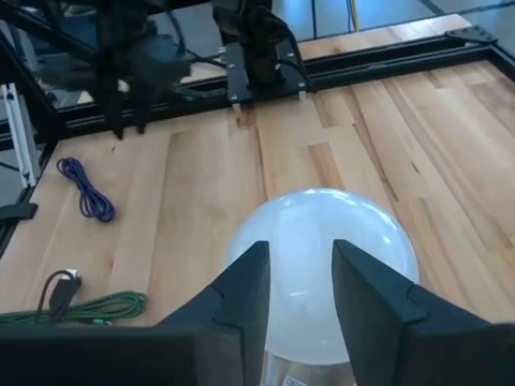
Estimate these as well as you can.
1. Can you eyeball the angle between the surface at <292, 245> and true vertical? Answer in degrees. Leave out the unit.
85
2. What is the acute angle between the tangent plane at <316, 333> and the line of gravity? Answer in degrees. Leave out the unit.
53
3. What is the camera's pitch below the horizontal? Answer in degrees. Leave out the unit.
46
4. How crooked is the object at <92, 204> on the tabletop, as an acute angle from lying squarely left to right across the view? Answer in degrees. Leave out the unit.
50
